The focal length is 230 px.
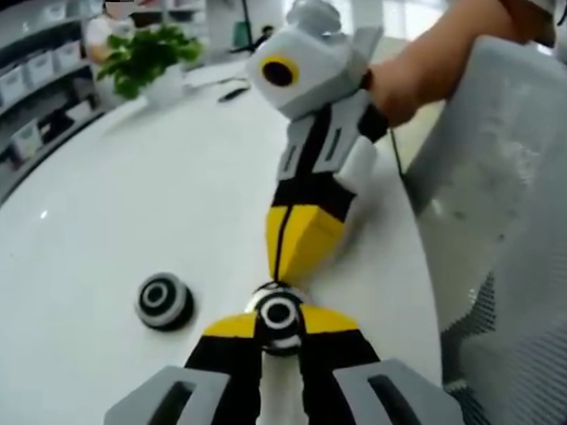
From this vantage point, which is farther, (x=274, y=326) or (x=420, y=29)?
(x=420, y=29)

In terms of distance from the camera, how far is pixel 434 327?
117mm

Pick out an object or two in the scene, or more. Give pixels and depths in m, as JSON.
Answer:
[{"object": "small metal wheel", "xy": [278, 310], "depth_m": 0.130}]

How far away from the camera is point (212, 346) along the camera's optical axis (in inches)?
2.91

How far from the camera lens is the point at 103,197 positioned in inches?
10.81

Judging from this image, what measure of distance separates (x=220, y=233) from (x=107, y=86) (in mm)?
2251

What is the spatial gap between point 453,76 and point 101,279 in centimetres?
39.9

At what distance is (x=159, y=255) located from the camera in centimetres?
18.8

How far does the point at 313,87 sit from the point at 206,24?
15.257ft

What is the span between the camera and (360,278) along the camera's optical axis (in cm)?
15.6

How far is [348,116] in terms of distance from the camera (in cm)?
13.7

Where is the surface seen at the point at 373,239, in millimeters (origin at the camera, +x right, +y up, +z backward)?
(73, -23, -179)

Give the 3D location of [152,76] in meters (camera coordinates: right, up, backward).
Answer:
(-0.386, 0.401, -0.523)

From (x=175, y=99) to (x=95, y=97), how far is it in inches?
87.43

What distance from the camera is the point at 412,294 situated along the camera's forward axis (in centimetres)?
13.9

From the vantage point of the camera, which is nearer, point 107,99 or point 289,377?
point 289,377

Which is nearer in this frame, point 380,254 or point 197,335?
point 197,335

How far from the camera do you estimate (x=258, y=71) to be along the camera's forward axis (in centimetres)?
14.5
